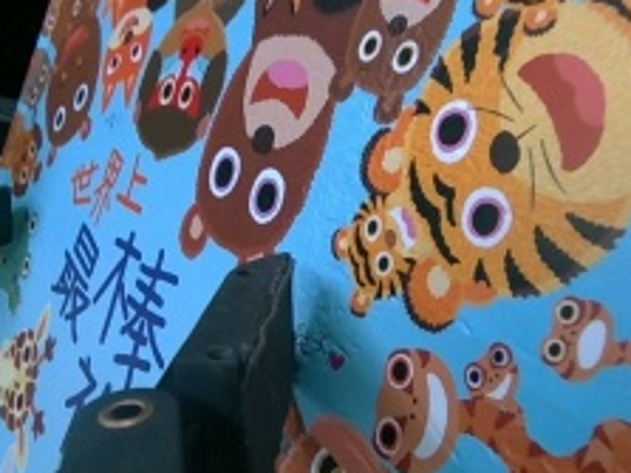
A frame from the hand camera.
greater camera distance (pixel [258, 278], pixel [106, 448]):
pixel [258, 278]
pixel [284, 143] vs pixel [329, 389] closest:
pixel [329, 389]
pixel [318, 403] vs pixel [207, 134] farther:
pixel [207, 134]
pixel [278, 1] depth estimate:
14 centimeters
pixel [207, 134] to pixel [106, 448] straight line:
10 centimeters
